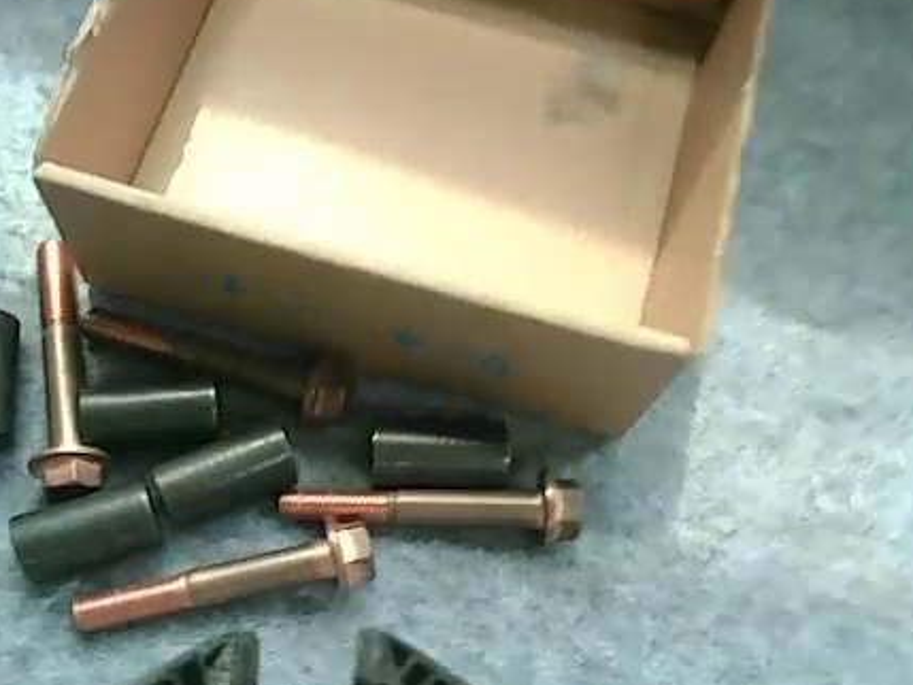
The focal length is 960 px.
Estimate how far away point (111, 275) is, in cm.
25.1
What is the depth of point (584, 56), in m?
0.292
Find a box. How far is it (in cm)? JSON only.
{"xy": [456, 179], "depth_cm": 27.7}
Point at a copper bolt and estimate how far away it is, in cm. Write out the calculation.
Pixel: (337, 558)
Edges: (73, 601), (370, 550)
Size in the image = sqrt((370 - 73)^2 + (601 - 550)^2) = 301 px
Real size: about 7.3 cm
Depth = focal length * real size / size in the image = 960 * 7.3 / 301 = 23.3 cm
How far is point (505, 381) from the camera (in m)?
0.239
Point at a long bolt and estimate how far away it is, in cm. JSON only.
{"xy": [324, 388], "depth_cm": 24.2}
